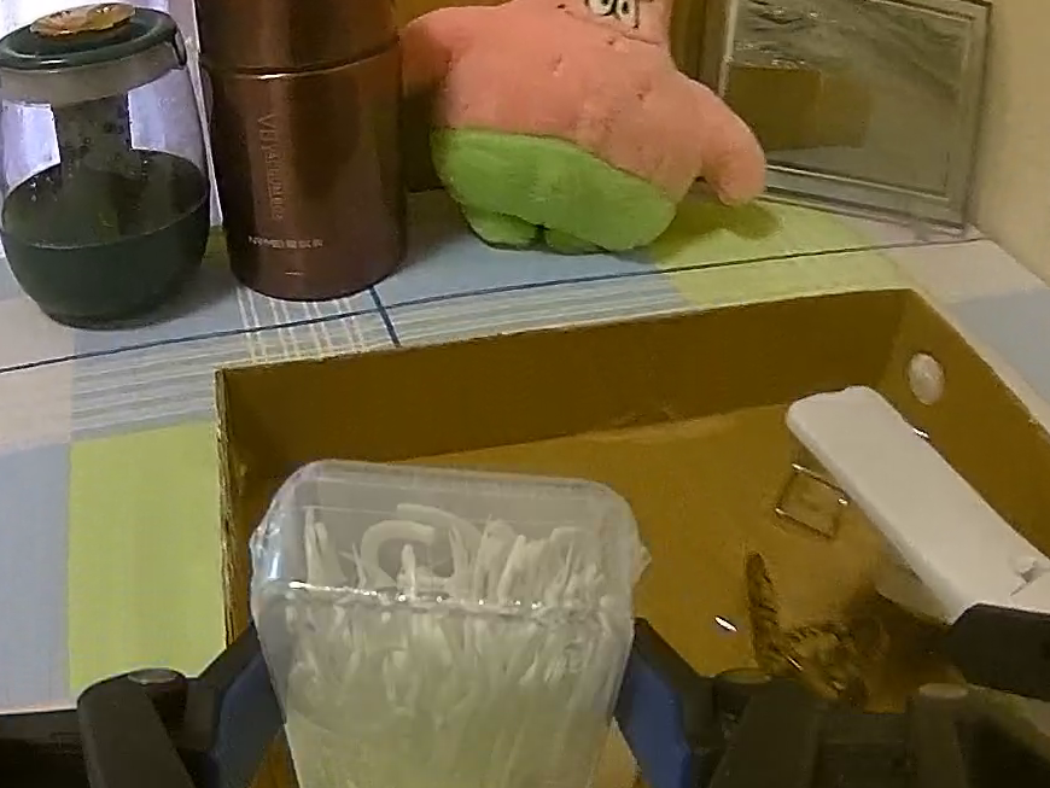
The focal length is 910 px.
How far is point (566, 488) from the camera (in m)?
0.135
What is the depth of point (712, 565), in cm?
35.5
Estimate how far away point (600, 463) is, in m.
0.397
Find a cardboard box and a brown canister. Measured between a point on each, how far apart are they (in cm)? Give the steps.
Cardboard box: at (669, 409), depth ≈ 41.4 cm
Brown canister: at (293, 12), depth ≈ 41.0 cm
Difference in the image plane ≈ 26.6 cm
Depth difference = 41.4 - 41.0 = 0.4 cm
Total distance = √(difference in the image plane² + depth difference²) = √(26.6² + 0.4²) = 26.6 cm
